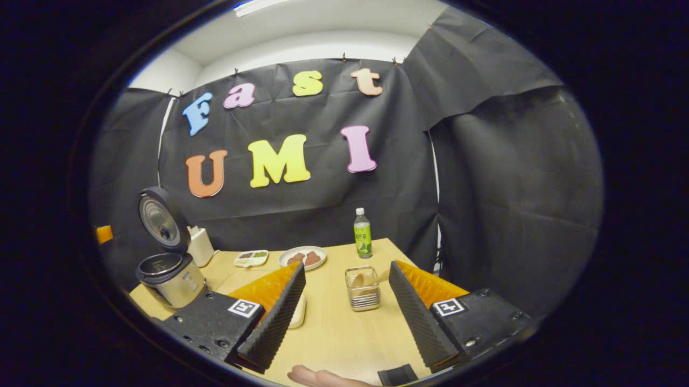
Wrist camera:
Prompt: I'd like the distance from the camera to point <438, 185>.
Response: Its depth is about 0.921 m.

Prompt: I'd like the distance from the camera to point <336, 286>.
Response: Its depth is about 0.451 m.

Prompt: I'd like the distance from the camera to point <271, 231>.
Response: Its depth is about 0.897 m.

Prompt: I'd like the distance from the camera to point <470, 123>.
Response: Its depth is about 0.530 m.

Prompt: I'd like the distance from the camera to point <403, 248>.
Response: Its depth is about 0.979 m.

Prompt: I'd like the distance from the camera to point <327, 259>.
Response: Its depth is about 0.647 m.

